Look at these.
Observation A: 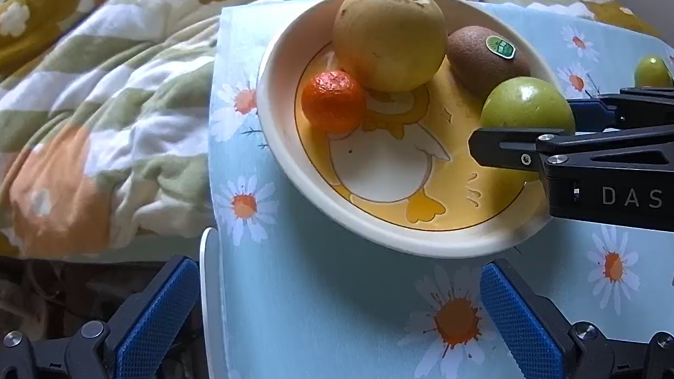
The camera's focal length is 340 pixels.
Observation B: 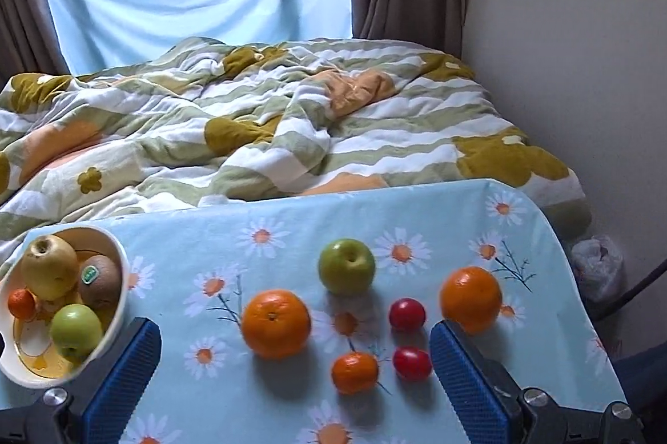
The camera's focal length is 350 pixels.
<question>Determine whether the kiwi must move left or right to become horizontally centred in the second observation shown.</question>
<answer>Right.</answer>
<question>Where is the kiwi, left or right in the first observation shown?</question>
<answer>Right.</answer>
